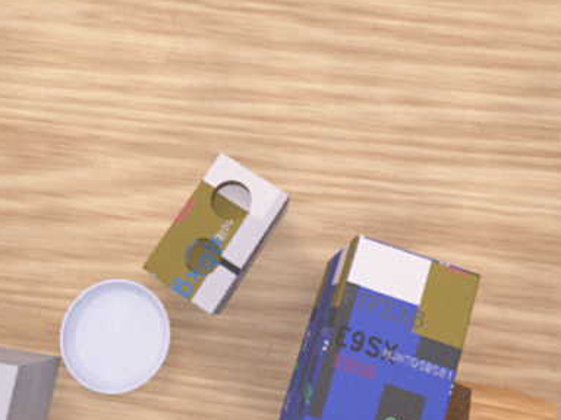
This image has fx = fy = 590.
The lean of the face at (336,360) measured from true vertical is 90 degrees.
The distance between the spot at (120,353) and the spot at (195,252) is 3 inches.
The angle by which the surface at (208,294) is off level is 0 degrees.
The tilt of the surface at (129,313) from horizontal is 0 degrees.
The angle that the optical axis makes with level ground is 81 degrees.
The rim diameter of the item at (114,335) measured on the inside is 2 inches.
